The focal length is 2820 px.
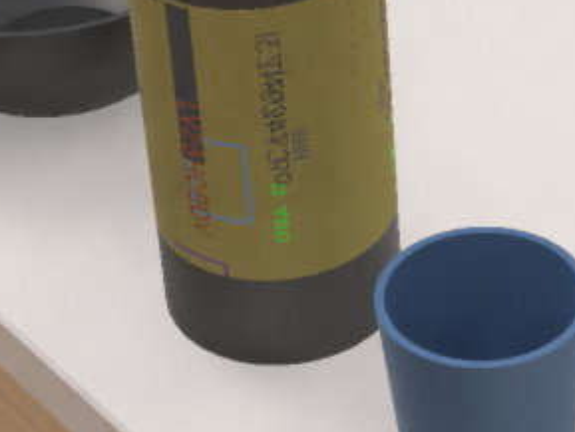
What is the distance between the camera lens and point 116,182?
1101 mm

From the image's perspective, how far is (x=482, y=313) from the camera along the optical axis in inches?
35.68

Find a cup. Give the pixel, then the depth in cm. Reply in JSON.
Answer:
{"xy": [486, 413], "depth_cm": 85.4}

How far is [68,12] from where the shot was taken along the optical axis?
1188 millimetres

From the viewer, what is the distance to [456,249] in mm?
892

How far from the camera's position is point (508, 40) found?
115.7cm

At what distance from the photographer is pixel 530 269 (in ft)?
2.923

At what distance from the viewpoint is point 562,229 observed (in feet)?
3.477
